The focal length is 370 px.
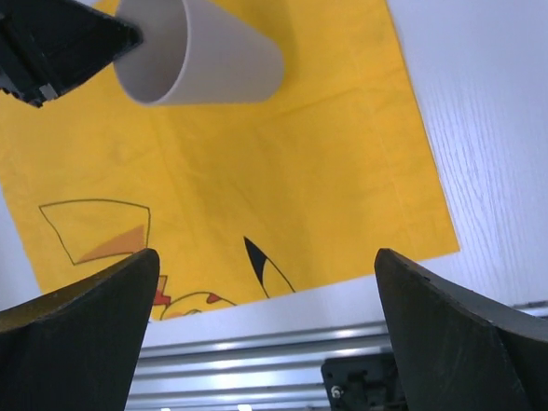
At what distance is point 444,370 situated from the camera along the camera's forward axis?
0.296 feet

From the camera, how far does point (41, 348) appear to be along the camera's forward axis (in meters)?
0.07

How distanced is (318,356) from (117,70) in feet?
1.20

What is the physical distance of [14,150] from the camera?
1.615ft

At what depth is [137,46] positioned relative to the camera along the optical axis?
285 mm

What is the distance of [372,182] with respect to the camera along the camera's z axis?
374mm

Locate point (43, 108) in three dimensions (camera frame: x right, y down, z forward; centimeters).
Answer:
(-29.8, -12.5, 46.7)

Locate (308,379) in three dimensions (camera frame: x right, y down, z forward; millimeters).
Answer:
(42, 211, 440)

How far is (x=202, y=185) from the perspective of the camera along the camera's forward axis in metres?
0.43

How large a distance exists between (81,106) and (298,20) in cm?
28.6

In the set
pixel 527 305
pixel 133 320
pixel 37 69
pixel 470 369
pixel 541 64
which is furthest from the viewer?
pixel 527 305

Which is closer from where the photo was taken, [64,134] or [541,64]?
[541,64]

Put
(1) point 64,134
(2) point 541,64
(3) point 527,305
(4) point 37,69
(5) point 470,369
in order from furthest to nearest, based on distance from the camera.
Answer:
(1) point 64,134 → (3) point 527,305 → (2) point 541,64 → (4) point 37,69 → (5) point 470,369

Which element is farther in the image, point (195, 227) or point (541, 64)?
point (195, 227)

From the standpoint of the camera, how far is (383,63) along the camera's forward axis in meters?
0.35

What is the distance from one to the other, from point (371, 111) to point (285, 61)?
0.10m

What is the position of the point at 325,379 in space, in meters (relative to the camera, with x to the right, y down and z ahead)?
(0.061, 0.204, 0.426)

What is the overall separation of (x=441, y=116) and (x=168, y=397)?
0.49m

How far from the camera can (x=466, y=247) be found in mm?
363

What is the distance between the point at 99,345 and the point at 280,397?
1.359 feet

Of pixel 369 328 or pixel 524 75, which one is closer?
pixel 524 75

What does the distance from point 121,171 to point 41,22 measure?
0.794 feet

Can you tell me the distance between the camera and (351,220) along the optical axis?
15.28 inches
